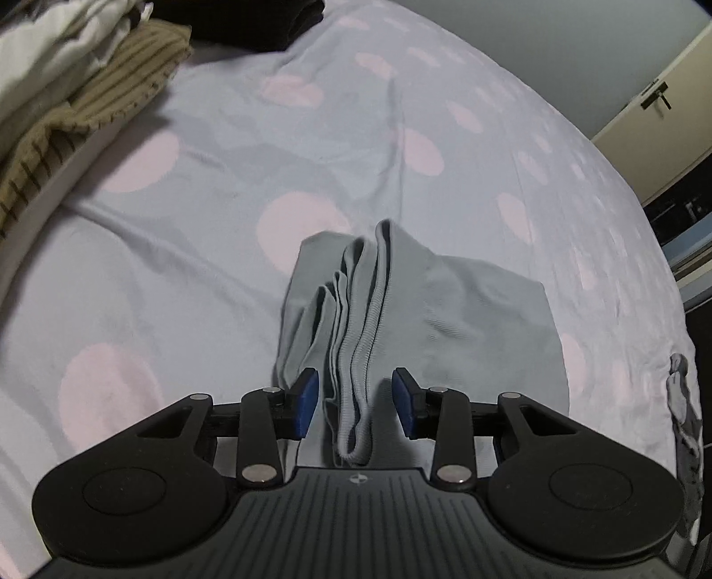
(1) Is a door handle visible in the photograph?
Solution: Yes, on the door at the upper right.
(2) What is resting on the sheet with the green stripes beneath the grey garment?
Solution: The sheet has pink dots, not green stripes; the grey garment rests on it.
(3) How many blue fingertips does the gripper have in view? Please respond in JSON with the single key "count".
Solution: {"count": 2}
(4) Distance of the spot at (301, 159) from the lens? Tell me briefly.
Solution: The camera is separated from the spot at (301, 159) by 25.2 centimetres.
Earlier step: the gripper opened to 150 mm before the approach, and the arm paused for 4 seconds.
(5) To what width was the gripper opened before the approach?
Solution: 150 mm
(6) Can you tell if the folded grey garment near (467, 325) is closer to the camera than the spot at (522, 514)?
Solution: nope
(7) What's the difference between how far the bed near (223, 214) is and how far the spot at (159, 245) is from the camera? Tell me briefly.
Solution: The range offset of the bed near (223, 214) beyond the spot at (159, 245) is 2.7 centimetres.
